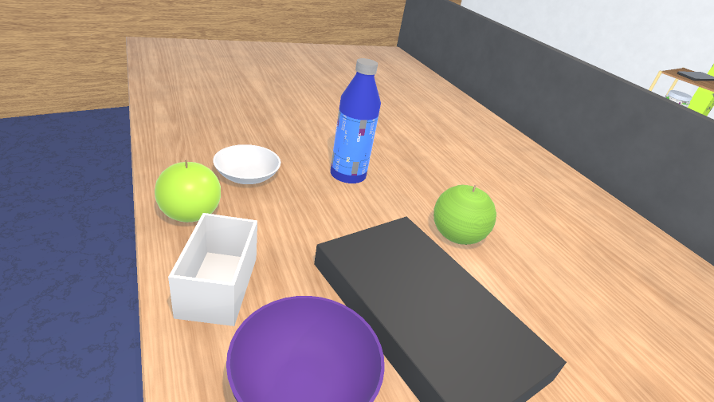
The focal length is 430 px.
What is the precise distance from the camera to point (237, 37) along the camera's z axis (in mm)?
2591

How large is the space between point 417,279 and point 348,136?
0.25 m

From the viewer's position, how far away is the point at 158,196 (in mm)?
514

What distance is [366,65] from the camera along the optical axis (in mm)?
591

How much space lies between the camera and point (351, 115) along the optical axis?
2.031ft

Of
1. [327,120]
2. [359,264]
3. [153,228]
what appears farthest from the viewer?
[327,120]

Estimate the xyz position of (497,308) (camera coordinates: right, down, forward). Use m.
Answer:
(0.152, 0.116, 0.466)

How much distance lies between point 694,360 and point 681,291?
12.9 centimetres

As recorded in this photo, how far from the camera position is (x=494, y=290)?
53.6 centimetres

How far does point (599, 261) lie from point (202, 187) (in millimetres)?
554

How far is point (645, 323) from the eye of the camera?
1.743 ft

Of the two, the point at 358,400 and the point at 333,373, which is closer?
the point at 358,400

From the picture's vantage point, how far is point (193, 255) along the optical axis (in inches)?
17.84

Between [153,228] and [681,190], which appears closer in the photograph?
[153,228]

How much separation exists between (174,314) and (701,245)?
756 millimetres

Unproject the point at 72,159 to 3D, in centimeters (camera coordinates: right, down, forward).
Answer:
(-129.1, -18.6, 195.2)

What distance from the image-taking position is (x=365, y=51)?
129.0 centimetres

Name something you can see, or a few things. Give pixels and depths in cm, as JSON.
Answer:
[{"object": "bottle", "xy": [356, 124], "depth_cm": 62.5}, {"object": "bin", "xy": [216, 262], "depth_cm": 49.6}, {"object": "bowl", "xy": [246, 163], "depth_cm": 67.4}, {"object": "box", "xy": [435, 317], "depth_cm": 44.1}]
